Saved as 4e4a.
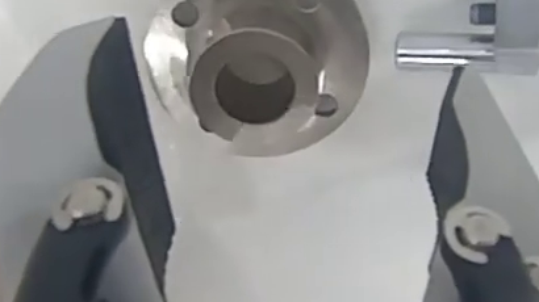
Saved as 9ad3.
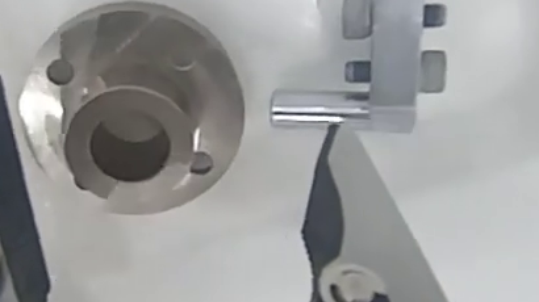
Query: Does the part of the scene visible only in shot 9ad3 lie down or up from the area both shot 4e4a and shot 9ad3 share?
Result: up
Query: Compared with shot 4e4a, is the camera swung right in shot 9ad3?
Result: yes
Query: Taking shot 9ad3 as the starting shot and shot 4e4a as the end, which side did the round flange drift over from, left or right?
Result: left
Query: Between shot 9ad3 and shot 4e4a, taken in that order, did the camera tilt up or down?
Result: down
